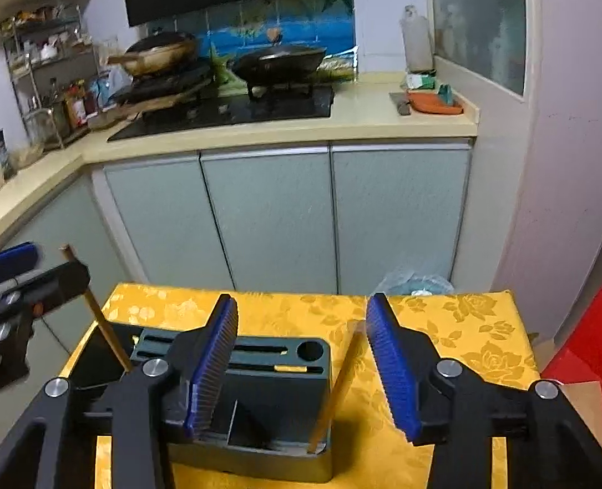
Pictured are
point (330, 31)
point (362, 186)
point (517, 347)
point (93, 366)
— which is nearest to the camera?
point (93, 366)

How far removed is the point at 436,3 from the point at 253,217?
1.003 meters

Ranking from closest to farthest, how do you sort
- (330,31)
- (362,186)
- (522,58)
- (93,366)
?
(93,366) < (522,58) < (362,186) < (330,31)

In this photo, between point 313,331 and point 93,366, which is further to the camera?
point 313,331

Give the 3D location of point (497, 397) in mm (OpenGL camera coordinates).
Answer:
(50, -40, -70)

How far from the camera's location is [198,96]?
1.132m

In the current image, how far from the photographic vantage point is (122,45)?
1189mm

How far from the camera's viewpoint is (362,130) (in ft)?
2.655

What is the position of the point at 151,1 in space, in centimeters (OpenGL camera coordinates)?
(-57.8, 91.7, -96.6)

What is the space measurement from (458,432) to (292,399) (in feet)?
0.674

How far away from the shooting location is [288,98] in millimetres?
1051

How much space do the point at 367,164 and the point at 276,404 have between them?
726 millimetres

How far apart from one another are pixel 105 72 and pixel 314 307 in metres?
1.467

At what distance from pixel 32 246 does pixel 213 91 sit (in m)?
1.314

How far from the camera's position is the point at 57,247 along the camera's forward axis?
2.802 feet

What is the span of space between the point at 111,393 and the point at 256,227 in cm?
96.5

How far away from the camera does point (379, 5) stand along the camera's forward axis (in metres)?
1.034

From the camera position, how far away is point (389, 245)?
3.339ft

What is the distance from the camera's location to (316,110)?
0.925m

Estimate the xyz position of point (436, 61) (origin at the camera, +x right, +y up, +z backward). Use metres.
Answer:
(0.502, 0.658, -1.048)

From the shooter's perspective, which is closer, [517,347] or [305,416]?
[305,416]

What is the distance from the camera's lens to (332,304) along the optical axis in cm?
48.7

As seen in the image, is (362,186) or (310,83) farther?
(310,83)
